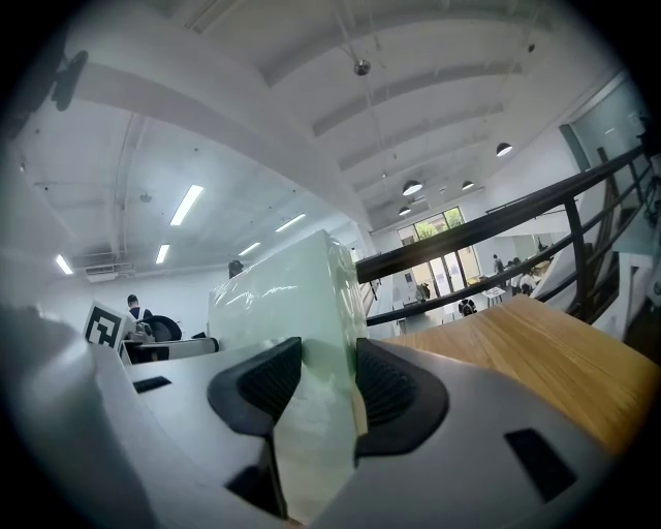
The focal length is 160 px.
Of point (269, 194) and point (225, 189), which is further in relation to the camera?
point (269, 194)

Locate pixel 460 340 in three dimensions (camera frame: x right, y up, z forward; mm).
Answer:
(337, -203, 306)

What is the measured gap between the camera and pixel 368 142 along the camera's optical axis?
337.2 centimetres

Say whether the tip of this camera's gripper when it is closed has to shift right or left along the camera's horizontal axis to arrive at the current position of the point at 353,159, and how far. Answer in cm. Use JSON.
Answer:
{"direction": "right", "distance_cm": 68.8}

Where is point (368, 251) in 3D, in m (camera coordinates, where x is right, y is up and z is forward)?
(1.306, 0.341, 5.116)

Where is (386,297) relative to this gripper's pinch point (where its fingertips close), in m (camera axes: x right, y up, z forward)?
(1.323, -0.754, 3.283)

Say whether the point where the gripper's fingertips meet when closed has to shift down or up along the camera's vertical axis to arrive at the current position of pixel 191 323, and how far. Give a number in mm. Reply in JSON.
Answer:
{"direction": "down", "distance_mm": 2009}

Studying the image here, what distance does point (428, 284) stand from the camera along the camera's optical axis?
7111mm

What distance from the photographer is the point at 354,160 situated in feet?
12.606

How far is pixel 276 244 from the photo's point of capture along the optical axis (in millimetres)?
6254

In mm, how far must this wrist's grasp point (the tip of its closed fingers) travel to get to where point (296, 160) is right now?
2003

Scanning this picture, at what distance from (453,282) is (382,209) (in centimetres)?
507.8

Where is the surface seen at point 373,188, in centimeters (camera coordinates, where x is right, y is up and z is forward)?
(165.6, 274.6, 541.0)

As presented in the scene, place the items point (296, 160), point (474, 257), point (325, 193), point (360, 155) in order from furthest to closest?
point (474, 257) → point (360, 155) → point (325, 193) → point (296, 160)

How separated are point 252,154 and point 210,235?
4946mm

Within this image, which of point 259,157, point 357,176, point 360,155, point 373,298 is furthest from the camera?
point 357,176

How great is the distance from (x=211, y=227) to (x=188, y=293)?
2.395 meters

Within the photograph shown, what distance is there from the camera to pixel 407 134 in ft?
10.530

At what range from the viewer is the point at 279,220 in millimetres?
5614

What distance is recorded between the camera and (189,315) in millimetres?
3981

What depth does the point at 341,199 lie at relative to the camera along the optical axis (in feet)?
10.990

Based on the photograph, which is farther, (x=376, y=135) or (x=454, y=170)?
(x=454, y=170)

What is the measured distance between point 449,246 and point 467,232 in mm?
82

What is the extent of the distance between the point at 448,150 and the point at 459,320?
6419mm

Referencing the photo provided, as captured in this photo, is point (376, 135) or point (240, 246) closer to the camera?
point (376, 135)

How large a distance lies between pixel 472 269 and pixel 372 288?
22.026 ft

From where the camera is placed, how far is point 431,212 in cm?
603.9
